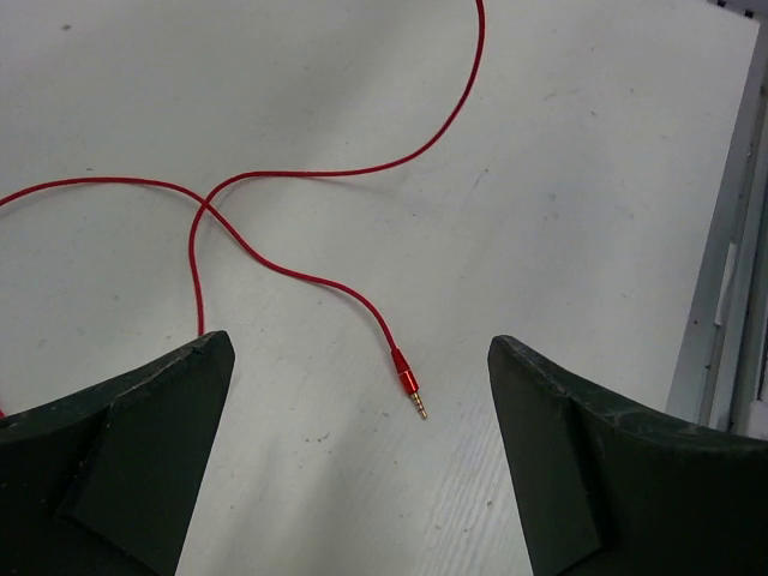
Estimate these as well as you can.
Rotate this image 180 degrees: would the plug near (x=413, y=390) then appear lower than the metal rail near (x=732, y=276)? No
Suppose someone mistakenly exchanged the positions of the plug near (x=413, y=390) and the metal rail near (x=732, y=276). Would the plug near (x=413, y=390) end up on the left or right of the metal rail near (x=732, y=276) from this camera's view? Right
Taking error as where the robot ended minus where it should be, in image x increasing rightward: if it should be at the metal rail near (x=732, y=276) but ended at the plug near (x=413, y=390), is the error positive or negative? Negative
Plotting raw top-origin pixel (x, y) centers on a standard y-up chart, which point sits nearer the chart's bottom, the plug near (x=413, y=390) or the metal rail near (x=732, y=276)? The metal rail
